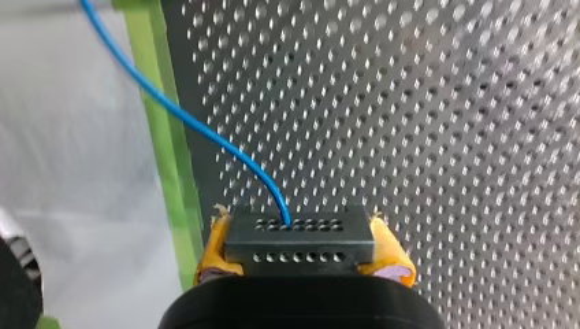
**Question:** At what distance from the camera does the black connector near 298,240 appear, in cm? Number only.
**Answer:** 11.0

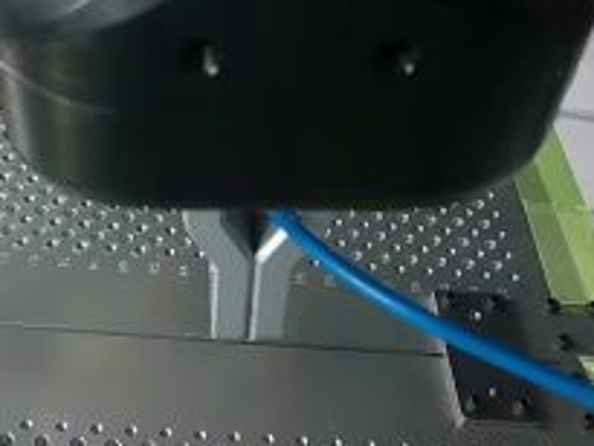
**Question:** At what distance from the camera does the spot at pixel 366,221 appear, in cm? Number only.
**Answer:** 64.8

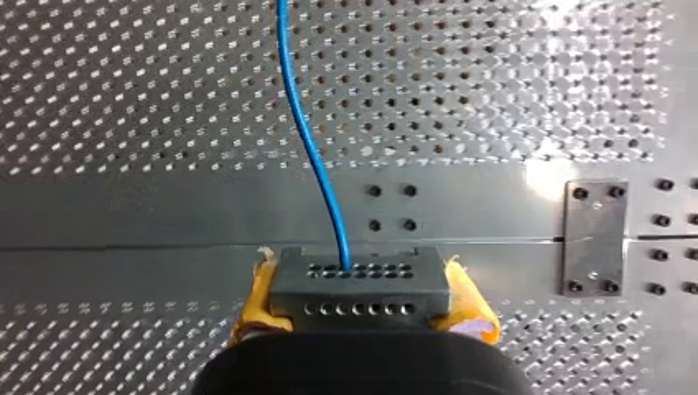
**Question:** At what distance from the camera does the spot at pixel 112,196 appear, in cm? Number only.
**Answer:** 43.7

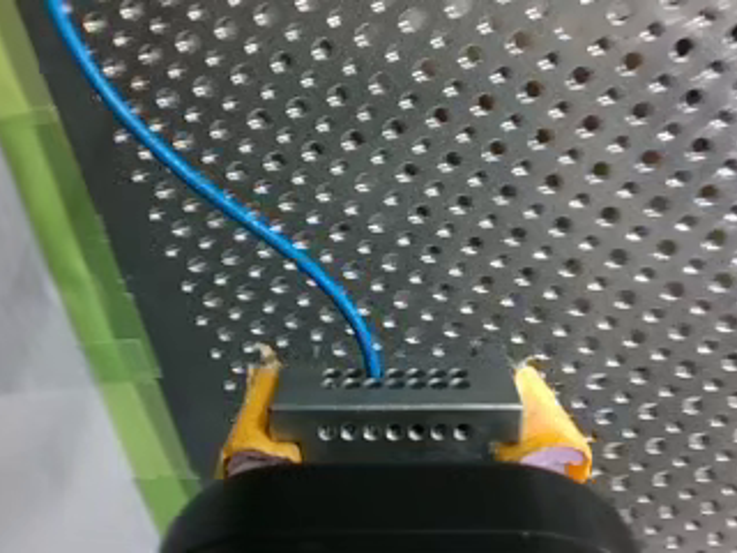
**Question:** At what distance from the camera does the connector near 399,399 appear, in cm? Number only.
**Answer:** 11.3

